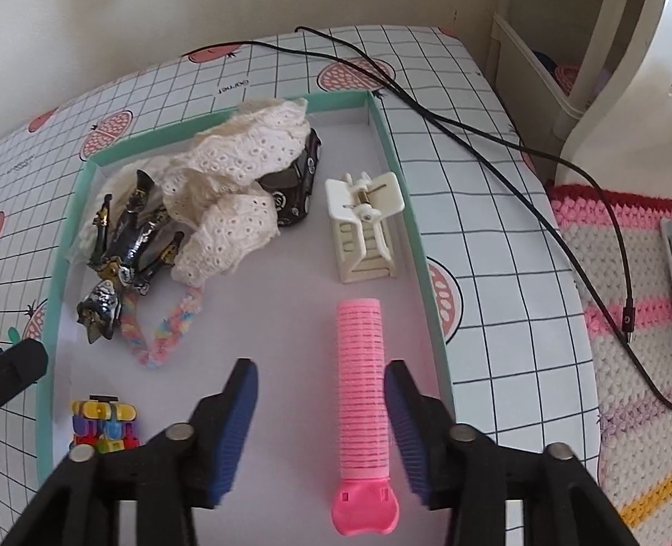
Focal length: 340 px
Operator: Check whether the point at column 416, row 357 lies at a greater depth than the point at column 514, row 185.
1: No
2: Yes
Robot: 1
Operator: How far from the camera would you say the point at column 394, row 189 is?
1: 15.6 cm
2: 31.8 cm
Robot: 1
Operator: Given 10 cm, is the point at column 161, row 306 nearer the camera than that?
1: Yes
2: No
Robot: 2
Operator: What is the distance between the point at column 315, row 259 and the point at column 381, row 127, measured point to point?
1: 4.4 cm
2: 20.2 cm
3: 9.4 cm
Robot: 3
